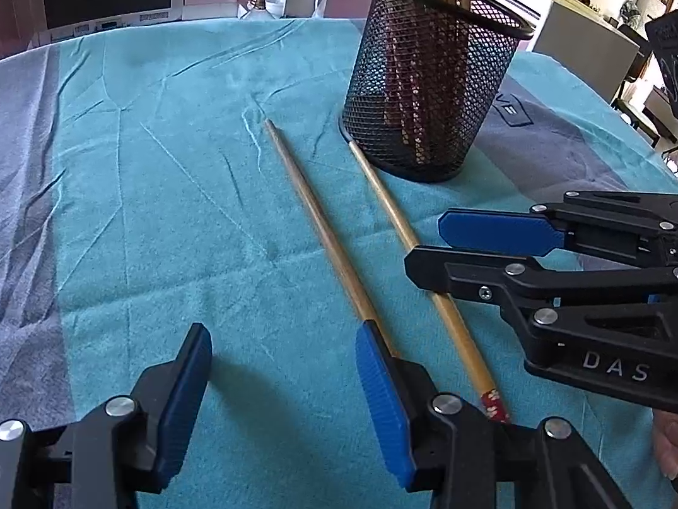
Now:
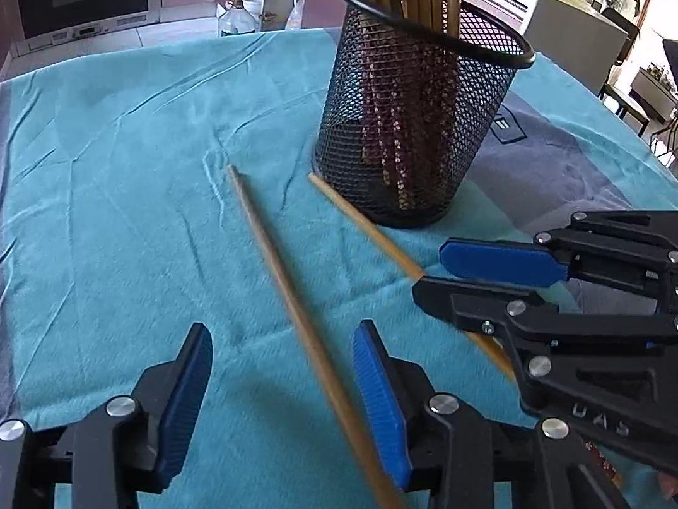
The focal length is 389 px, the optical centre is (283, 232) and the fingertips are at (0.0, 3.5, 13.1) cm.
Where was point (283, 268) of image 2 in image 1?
[315, 201]
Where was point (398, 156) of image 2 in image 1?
[416, 116]
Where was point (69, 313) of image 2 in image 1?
[115, 229]
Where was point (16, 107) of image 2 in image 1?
[65, 65]
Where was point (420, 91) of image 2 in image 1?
[436, 64]
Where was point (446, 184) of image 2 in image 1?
[458, 143]
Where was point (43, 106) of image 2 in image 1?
[91, 65]
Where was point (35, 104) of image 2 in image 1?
[83, 63]
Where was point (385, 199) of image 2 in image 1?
[403, 154]
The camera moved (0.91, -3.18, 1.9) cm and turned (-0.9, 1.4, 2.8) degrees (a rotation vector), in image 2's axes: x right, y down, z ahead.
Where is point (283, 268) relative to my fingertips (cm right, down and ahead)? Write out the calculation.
In image 1: (315, 201)
Lens distortion: small
With the camera's turn undone = (315, 201) rotated by (0.9, -1.4, -2.8) degrees = (304, 194)
Shift in y = 194 - 268 = -74 px
Pixels from centre = 194 - 232 = -38 px
Depth = (focal length * move down - pixels from centre * move ahead) / shift = (389 * (-3.18) - (-38) * 1.9) / (-74) = (-1237.02 - (-72.2)) / (-74) = -1164.82 / (-74) = 15.7 cm
Right of the camera = (x - centre x) * depth / focal length = (283 - 283) * 15.7 / 389 = 0.0 cm
Down from the camera = (y - centre y) * depth / focal length = (268 - 232) * 15.7 / 389 = 1.5 cm
From the fingertips = (right, down, depth) - fingertips = (0.0, 1.5, 15.7) - (0.0, 3.5, 13.1) = (0.0, -2.0, 2.6) cm
Between the fingers? no
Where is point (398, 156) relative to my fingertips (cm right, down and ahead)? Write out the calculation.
In image 1: (416, 116)
Lens distortion: too large to triangulate
Depth by eye: about 15.6 cm
Right of the camera: about 4.9 cm
Down from the camera: about -3.2 cm
From the fingertips = (right, down, depth) - fingertips = (4.9, -3.2, 15.6) - (0.0, 3.5, 13.1) = (4.9, -6.7, 2.5) cm
Between the fingers? no
